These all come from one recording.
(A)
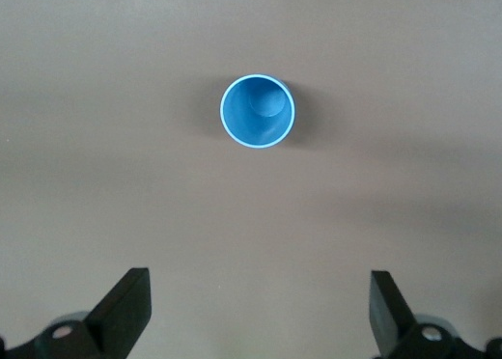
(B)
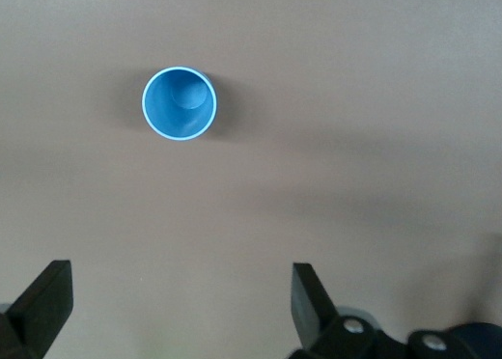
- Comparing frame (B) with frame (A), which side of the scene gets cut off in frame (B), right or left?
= left
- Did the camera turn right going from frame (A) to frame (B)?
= yes
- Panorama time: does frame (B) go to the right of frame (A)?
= yes
